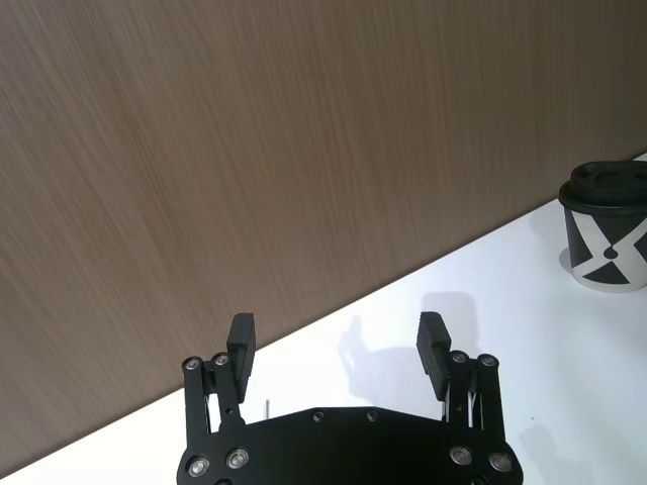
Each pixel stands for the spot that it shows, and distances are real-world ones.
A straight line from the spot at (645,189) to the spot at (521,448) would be 9.2 in long.
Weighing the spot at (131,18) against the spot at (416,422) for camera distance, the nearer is the spot at (416,422).
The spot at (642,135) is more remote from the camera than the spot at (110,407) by 9.6 in.
